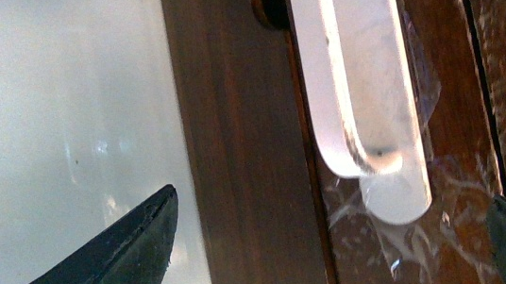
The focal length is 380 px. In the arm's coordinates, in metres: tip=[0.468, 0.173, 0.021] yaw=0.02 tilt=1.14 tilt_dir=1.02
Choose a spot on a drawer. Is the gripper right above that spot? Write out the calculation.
Drawer: pixel (442, 58)
Going straight down, the gripper lands at: (70, 224)
Gap right in the picture ≈ 0.037 m
Gap up in the picture ≈ 0.052 m
Picture right, in the arm's axes = (cos(yaw), sin(yaw)) = (cos(0.02), sin(0.02)) = (1.000, 0.020)
Picture up, in the arm's axes = (-sin(yaw), cos(yaw)) = (-0.020, 1.000)
Move = gap right × picture right + gap up × picture up = 0.037 × (1.000, 0.020) + 0.052 × (-0.020, 1.000) = (0.036, 0.053) m
Goal = tip + move = (0.468, 0.173) + (0.036, 0.053) = (0.504, 0.226) m
Distance to move = √(0.036² + 0.053²) = 0.064 m
Lined up (within 0.02 m)? 0.064 ≥ 0.02, so no
